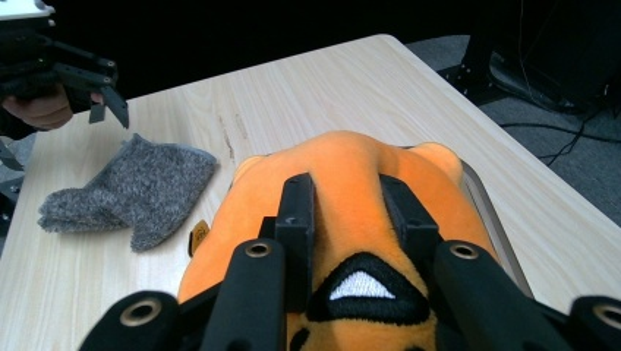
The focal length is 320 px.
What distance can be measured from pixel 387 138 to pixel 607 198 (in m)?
1.187

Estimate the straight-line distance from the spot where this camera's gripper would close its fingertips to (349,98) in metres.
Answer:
0.385

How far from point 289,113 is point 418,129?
7.08 inches

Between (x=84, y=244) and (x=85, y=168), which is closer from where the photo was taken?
(x=84, y=244)

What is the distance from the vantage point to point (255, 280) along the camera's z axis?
0.059m

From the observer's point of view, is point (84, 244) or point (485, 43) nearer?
point (84, 244)

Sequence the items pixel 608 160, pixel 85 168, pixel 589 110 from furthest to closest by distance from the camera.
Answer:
pixel 589 110 → pixel 608 160 → pixel 85 168

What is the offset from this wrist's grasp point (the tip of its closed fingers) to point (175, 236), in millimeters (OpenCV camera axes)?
(-155, 59, 230)

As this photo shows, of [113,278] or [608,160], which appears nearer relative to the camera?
[113,278]

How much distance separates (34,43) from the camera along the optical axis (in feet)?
0.950

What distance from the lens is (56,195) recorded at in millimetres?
327

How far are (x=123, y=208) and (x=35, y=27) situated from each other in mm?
179

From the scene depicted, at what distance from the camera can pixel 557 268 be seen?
0.290m

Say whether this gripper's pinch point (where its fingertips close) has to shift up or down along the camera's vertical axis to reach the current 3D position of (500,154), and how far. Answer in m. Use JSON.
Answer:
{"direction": "up", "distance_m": 0.032}

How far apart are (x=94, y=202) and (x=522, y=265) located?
42.1cm

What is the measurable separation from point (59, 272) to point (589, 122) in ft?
5.944

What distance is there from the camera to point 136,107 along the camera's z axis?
1.628 ft

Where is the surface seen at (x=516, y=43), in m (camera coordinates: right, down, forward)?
(0.892, -0.575, 1.369)

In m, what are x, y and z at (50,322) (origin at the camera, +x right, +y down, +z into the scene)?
(-0.239, 0.136, 0.291)

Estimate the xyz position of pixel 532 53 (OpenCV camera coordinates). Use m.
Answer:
(0.949, -0.523, 1.349)

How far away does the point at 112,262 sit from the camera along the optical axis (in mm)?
327

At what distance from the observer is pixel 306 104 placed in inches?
18.55

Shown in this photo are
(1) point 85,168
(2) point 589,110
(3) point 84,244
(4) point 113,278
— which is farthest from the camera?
(2) point 589,110

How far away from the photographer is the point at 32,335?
0.937 feet

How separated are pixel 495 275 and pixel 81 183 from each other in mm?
471

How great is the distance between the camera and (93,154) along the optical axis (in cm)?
43.5

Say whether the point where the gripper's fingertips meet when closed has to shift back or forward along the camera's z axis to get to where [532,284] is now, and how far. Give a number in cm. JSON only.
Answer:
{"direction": "forward", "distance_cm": 17.1}
